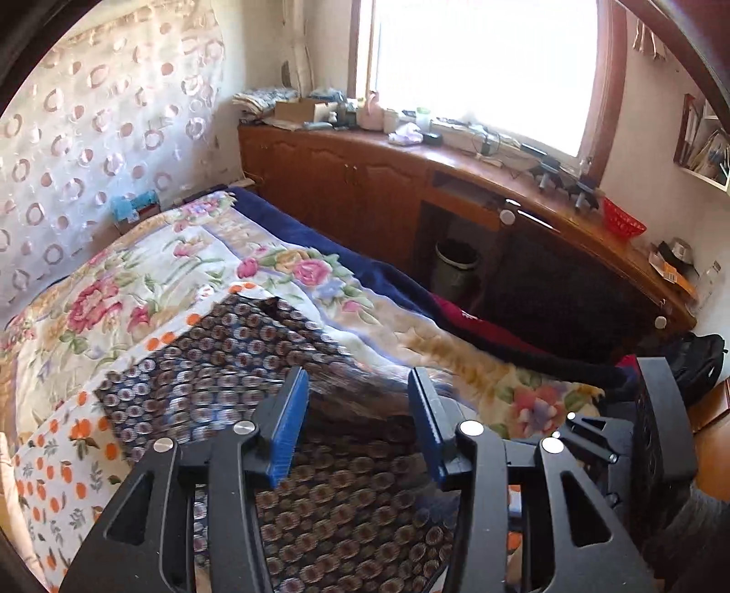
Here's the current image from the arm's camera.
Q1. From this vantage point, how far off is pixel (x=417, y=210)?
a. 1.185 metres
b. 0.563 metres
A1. a.

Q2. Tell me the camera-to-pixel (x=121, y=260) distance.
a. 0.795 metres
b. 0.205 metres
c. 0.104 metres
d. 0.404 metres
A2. a.

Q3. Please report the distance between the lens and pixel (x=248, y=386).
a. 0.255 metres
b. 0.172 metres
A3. a.

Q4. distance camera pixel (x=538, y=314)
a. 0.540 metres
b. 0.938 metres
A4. a.

